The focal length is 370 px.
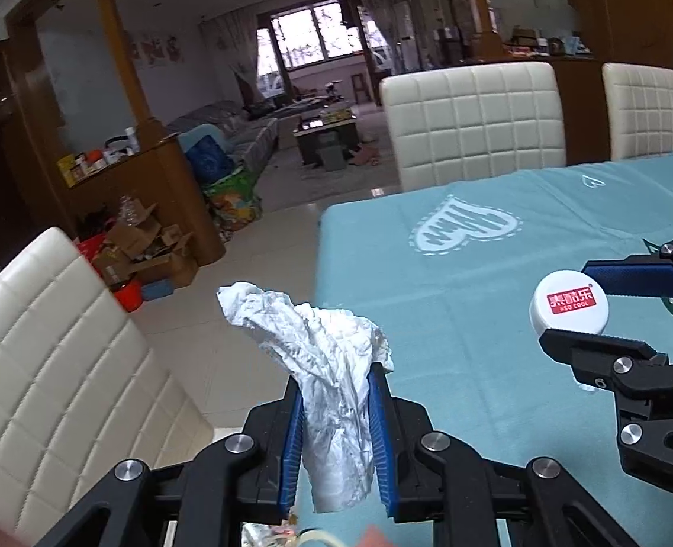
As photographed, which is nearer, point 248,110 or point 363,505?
point 363,505

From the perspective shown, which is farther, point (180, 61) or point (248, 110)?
point (248, 110)

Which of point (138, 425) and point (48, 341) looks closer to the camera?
point (48, 341)

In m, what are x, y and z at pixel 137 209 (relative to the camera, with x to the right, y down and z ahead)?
(-1.213, -0.398, 1.966)

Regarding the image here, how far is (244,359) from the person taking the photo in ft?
4.938

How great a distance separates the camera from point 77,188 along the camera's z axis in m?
1.948

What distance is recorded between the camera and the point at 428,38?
4.149 metres

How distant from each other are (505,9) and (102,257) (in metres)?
3.132

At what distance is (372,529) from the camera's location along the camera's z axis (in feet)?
0.683

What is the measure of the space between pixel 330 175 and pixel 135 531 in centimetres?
318.4

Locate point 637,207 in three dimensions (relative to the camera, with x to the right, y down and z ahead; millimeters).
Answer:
(483, -110, 429)

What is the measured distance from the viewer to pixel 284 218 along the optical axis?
2.604m

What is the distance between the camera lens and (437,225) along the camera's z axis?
20.39 inches

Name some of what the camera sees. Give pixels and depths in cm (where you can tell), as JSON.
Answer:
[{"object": "cream padded chair", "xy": [35, 388], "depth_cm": 32.0}, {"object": "crumpled white tissue", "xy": [329, 353]}]

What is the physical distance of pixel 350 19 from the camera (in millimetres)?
4690

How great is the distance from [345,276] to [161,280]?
1.987 m

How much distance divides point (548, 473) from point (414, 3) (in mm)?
5560

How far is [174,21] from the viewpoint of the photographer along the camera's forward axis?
3718 mm
